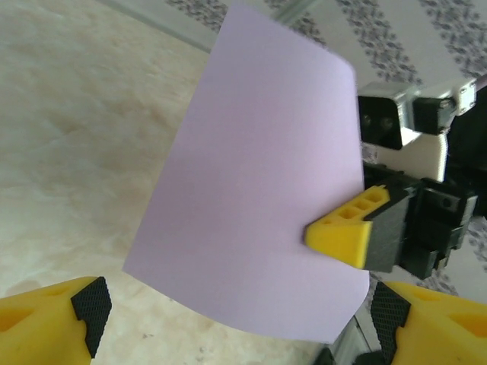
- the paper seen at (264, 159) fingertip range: 99 millimetres
